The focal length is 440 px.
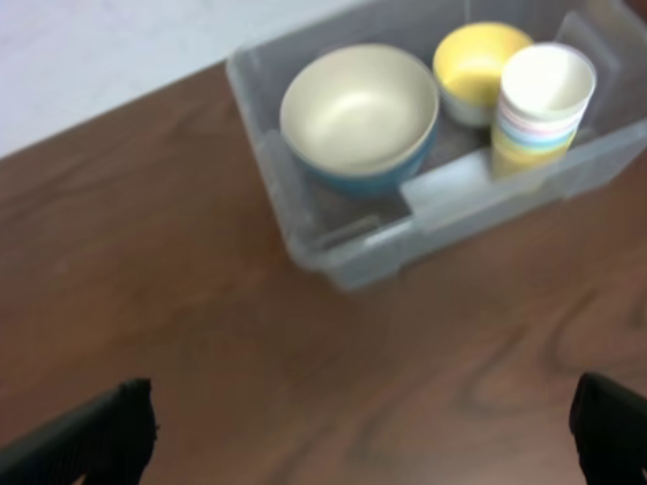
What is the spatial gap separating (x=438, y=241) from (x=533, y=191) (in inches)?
4.20

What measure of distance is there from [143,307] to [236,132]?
25.8 centimetres

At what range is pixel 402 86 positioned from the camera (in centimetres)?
49.6

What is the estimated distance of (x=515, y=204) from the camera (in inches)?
17.37

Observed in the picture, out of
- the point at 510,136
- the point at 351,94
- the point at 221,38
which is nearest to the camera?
the point at 510,136

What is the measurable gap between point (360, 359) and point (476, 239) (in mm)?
184

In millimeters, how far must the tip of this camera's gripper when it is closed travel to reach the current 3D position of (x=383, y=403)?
365

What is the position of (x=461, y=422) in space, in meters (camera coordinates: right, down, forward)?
(0.133, 0.173, 0.411)

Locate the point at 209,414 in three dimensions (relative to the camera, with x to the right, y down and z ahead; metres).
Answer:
(-0.118, 0.180, 0.465)

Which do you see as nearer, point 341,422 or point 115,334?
point 341,422

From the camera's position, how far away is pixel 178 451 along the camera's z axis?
1.496 feet

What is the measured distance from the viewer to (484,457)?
39.5 centimetres

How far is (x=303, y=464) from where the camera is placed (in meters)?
0.426

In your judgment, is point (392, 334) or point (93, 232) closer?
point (392, 334)

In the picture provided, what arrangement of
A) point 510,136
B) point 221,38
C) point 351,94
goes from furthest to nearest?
point 221,38
point 351,94
point 510,136

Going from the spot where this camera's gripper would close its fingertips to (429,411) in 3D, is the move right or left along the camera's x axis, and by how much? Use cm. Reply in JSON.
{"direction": "right", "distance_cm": 9.8}

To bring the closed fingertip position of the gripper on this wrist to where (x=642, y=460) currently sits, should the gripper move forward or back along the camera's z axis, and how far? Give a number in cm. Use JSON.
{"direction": "back", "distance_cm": 3.0}

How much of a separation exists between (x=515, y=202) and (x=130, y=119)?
54.6 cm

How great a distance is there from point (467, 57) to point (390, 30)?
0.316 ft

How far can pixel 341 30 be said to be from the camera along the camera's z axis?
0.485m

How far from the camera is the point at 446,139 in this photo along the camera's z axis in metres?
0.533

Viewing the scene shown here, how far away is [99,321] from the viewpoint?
53.5 cm

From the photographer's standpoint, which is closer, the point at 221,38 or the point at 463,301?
the point at 463,301

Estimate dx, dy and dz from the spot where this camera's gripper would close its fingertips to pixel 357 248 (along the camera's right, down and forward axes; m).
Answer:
(0.023, -0.029, 0.264)

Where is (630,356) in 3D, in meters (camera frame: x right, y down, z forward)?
(0.297, 0.111, 0.401)

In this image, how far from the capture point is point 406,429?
0.419 meters

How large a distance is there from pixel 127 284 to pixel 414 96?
0.408m
